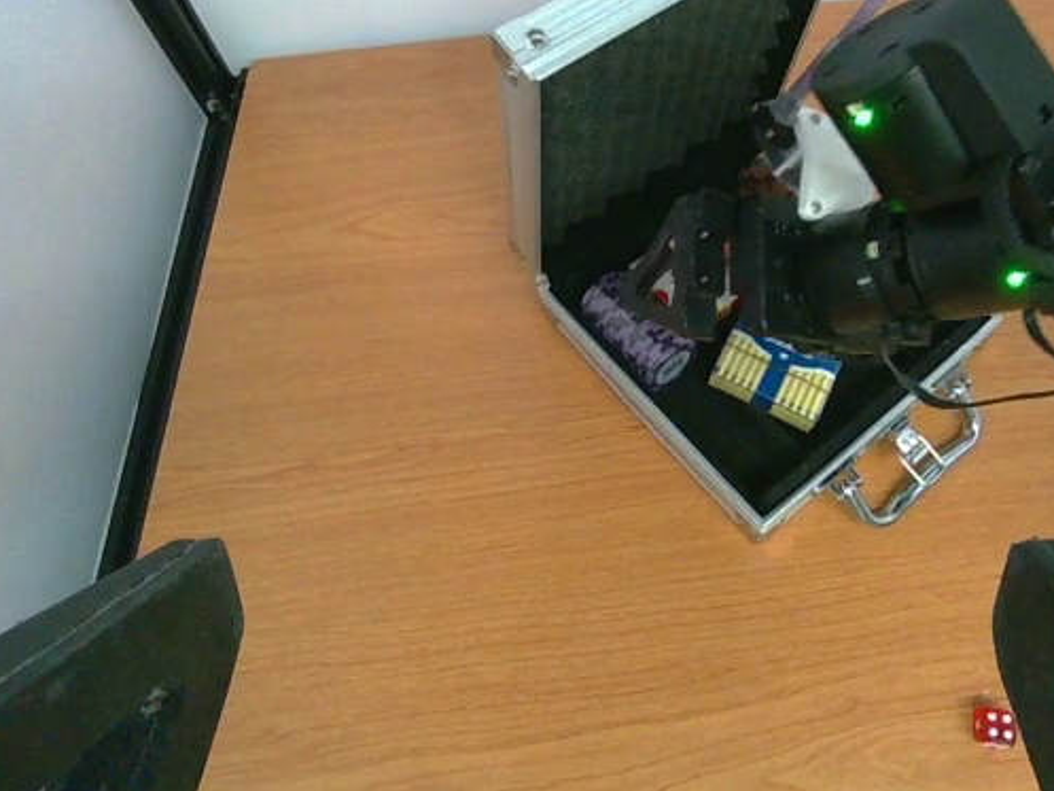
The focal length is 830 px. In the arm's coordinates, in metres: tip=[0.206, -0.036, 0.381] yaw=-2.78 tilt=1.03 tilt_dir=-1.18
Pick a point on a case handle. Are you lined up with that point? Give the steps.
Case handle: pixel (927, 465)
Spot straight below the gripper: (649, 785)
Offset right in the picture ≈ 0.163 m
Offset up in the picture ≈ 0.160 m
Picture right, in the arm's axes = (cos(yaw), sin(yaw)) = (cos(-2.78), sin(-2.78)) = (-0.935, -0.354)
Picture up, in the arm's axes = (-sin(yaw), cos(yaw)) = (0.354, -0.935)
Move = offset right × picture right + offset up × picture up = 0.163 × (-0.935, -0.354) + 0.160 × (0.354, -0.935) = (-0.096, -0.207) m
Goal = tip + move = (0.206, -0.036) + (-0.096, -0.207) = (0.110, -0.243) m
Length of the move = √((-0.096)² + (-0.207)²) = 0.228 m
Lined up (within 0.02 m)? 0.228 ≥ 0.02, so no
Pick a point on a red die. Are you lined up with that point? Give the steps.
Red die: pixel (993, 726)
Spot straight below the gripper: (649, 785)
Offset right in the picture ≈ 0.167 m
Offset up in the picture ≈ 0.024 m
Picture right, in the arm's axes = (cos(yaw), sin(yaw)) = (cos(-2.78), sin(-2.78)) = (-0.935, -0.354)
Picture up, in the arm's axes = (-sin(yaw), cos(yaw)) = (0.354, -0.935)
Move = offset right × picture right + offset up × picture up = 0.167 × (-0.935, -0.354) + 0.024 × (0.354, -0.935) = (-0.148, -0.082) m
Goal = tip + move = (0.206, -0.036) + (-0.148, -0.082) = (0.058, -0.118) m
Length of the move = √((-0.148)² + (-0.082)²) = 0.169 m
Lined up (within 0.02 m)? 0.169 ≥ 0.02, so no
